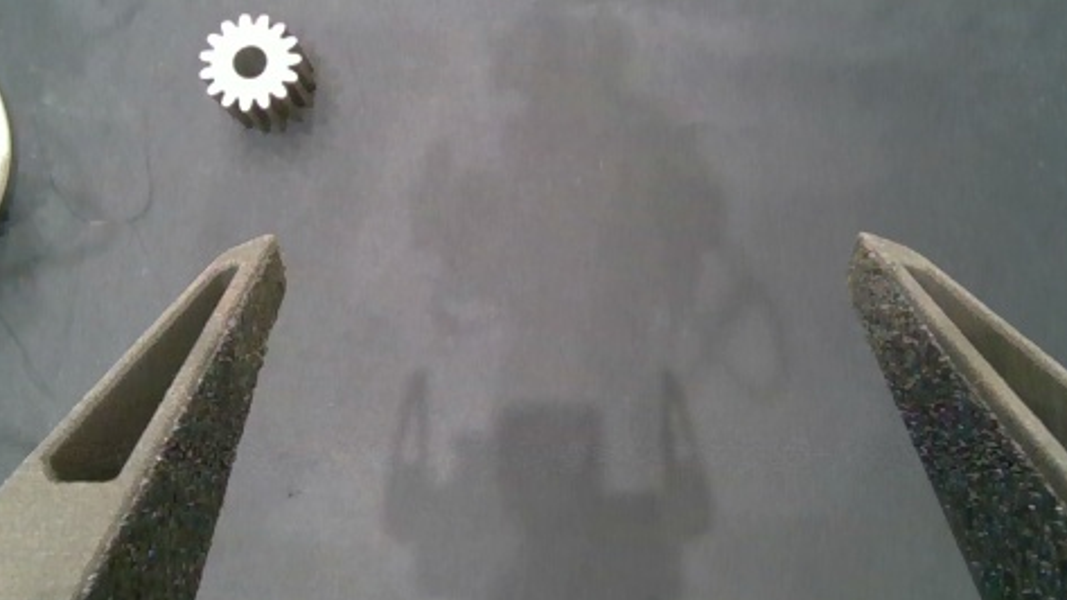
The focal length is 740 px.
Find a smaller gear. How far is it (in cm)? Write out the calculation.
Position in the image: (258, 75)
Opposite edges: (225, 104), (292, 37)
Apparent size = sqrt((292 - 225)^2 + (104 - 37)^2) = 95 px
Real size: about 3.9 cm
Depth = focal length * real size / apparent size = 740 * 3.9 / 95 = 30.4 cm
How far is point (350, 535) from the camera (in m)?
0.300
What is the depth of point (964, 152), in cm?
31.8
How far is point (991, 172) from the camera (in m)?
0.317
